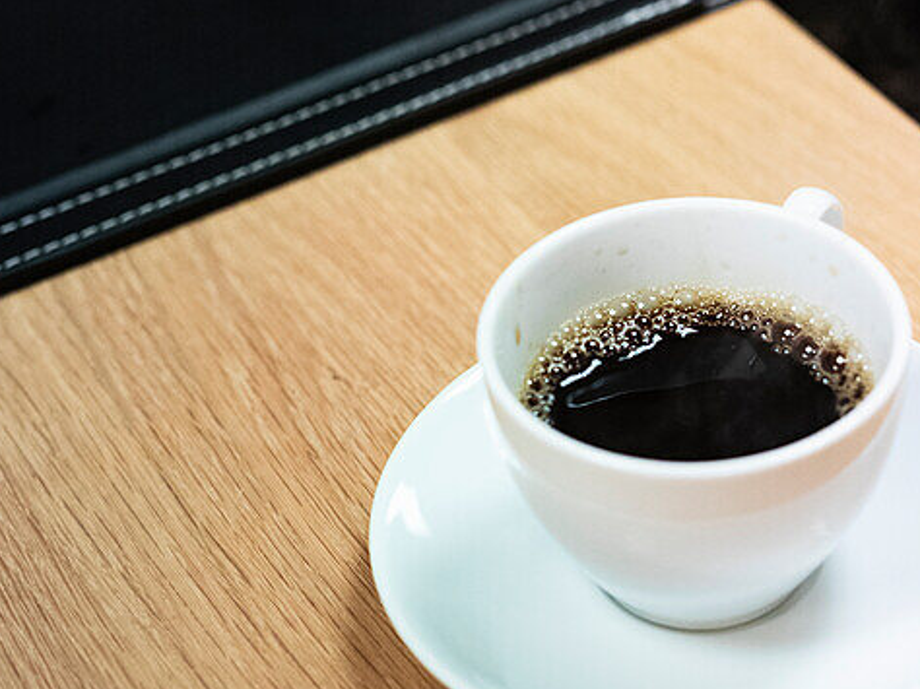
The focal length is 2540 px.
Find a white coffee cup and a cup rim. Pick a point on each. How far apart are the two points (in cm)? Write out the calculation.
White coffee cup: at (726, 497), depth ~ 51.2 cm
Cup rim: at (703, 466), depth ~ 50.9 cm
Difference in the image plane ~ 0.8 cm
Depth difference = 51.2 - 50.9 = 0.3 cm
Straight-line distance = sqrt(difference in the image plane**2 + depth difference**2) = sqrt(0.8**2 + 0.3**2) = 0.9 cm
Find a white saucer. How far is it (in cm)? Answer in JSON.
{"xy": [722, 680], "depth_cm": 54.9}
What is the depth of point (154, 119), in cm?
71.4
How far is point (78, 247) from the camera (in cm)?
67.6
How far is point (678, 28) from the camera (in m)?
0.728
